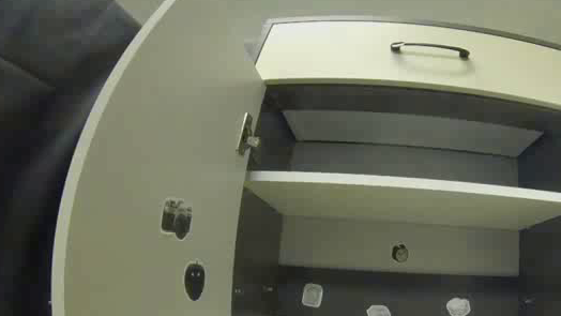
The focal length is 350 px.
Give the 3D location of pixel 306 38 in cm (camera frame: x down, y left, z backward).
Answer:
(-21.3, -2.5, -50.9)

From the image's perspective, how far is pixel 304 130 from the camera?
26.34 inches

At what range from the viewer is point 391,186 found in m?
0.408

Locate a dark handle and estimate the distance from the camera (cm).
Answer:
[428, 49], 44.4 cm

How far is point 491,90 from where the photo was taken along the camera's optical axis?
0.391 metres

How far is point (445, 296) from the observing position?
1.684 ft

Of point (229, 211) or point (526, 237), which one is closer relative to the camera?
point (229, 211)

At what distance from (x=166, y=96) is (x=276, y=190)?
256 millimetres

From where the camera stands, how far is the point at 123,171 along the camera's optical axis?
229mm

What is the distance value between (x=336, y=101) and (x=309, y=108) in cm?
5.5

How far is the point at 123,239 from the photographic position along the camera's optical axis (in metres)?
0.223

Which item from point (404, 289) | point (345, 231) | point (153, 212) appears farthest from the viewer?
point (345, 231)

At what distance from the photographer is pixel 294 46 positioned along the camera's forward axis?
50.7cm

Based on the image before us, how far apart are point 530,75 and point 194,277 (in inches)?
20.16

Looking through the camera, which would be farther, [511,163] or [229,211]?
[511,163]

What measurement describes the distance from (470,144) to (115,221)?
59.3 cm

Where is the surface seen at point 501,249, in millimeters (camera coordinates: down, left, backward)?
(180, -407, -516)

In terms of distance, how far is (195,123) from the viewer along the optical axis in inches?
12.82
